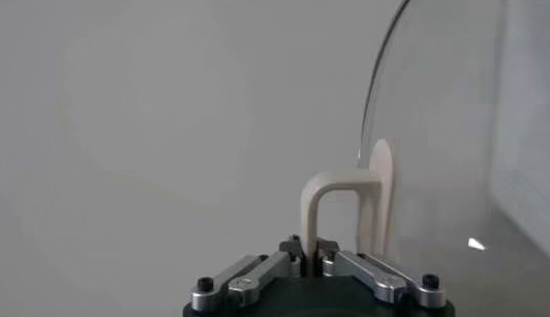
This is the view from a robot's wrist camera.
(1) Is it point (178, 280) or point (375, 17) that's farther from the camera?
Solution: point (178, 280)
(2) Give me the direct distance from point (110, 119) to point (375, 17). In centimetres, please.
Solution: 52.1cm
(3) What's the range from the camera to point (194, 111) (centimetres)?
Solution: 63.9cm
(4) Between point (256, 53) and point (194, 111), what's the distance (centimetres)?
Solution: 15.8cm
